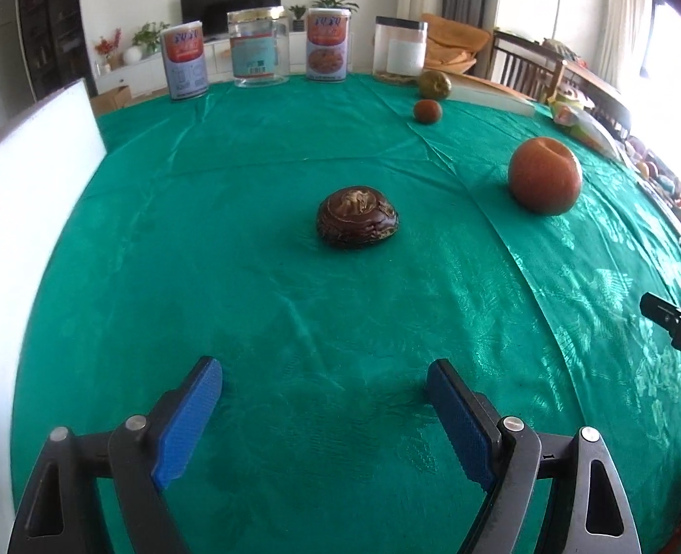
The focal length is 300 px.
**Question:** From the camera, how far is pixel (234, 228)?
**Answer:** roughly 16.9 centimeters

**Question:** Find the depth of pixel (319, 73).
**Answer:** roughly 37.0 centimeters

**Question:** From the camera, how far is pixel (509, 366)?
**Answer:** roughly 12.4 centimeters

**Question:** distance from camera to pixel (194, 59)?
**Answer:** roughly 30.2 centimeters

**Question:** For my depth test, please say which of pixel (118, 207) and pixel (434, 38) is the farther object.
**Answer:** pixel (434, 38)

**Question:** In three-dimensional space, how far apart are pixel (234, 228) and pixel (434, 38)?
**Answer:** roughly 249.6 centimeters

